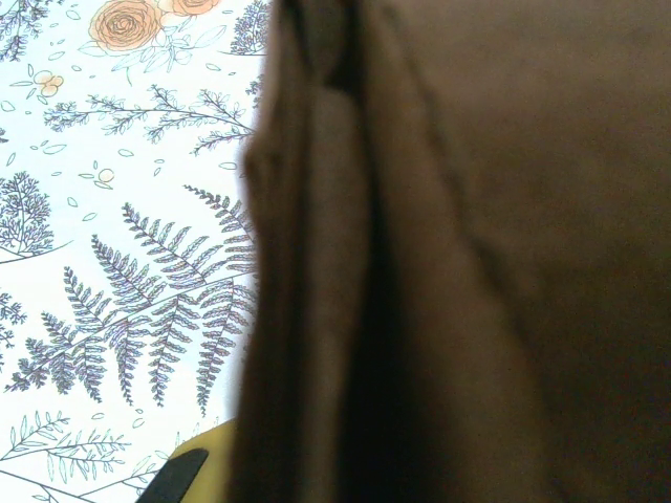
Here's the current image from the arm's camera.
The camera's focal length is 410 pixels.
Measured from the camera, the surface at 349,55 is 21.1 cm away.
The photo places the surface at 369,271 at a depth of 17.7 cm.
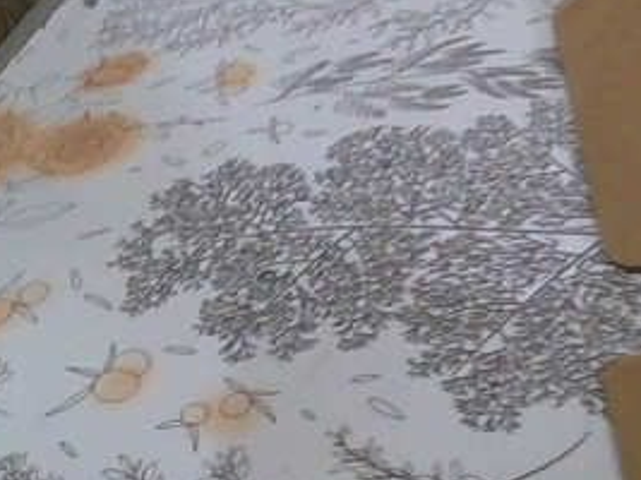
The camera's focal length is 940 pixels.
Measured from the camera, the surface at 85,90 is 31.4 cm away.
The photo places the surface at 212,332 at a depth of 22.1 cm.
